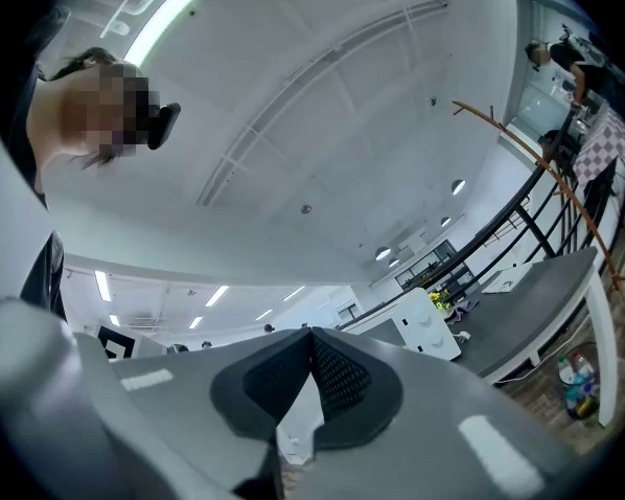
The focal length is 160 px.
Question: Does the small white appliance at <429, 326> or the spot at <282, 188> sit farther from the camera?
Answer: The spot at <282, 188>.

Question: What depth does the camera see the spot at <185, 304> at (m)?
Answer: 3.734 m.

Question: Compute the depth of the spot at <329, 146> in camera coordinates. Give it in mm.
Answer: 2582 mm.

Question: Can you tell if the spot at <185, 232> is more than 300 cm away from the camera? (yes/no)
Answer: No.

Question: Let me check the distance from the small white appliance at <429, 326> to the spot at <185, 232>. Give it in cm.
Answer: 251.9 cm.

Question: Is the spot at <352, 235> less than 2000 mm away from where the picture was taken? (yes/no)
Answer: No.

